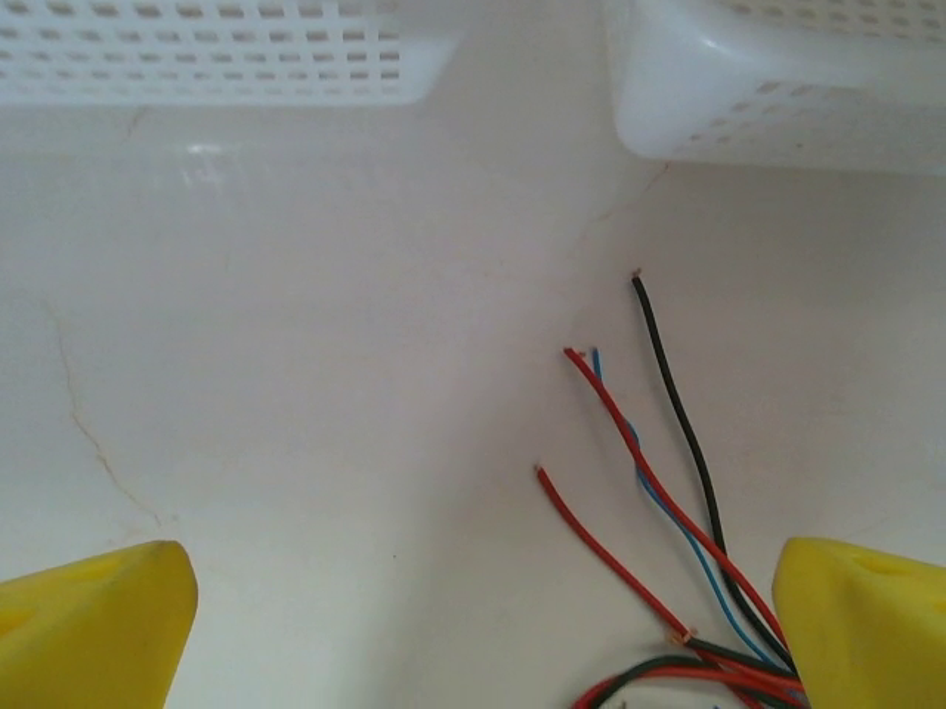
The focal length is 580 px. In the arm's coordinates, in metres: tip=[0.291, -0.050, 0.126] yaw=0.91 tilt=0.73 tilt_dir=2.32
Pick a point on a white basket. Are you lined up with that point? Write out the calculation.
White basket: pixel (838, 80)
Spot straight below the gripper: (438, 540)
Error right in the image ≈ 0.088 m
Error up in the image ≈ 0.107 m
Image right, in the arm's axes = (cos(yaw), sin(yaw)) = (cos(0.91), sin(0.91)) = (0.614, 0.790)
Image up, in the arm's axes = (-sin(yaw), cos(yaw)) = (-0.790, 0.614)
Move = error right * image right + error up * image up = 0.088 * (0.614, 0.790) + 0.107 * (-0.790, 0.614) = (-0.030, 0.135) m
New position = tip + move = (0.291, -0.050) + (-0.030, 0.135) = (0.261, 0.085) m
Length of the move = sqrt((-0.030)^2 + 0.135^2) = 0.138 m
Lined up (within 0.02 m)? 0.138 >= 0.02, so no
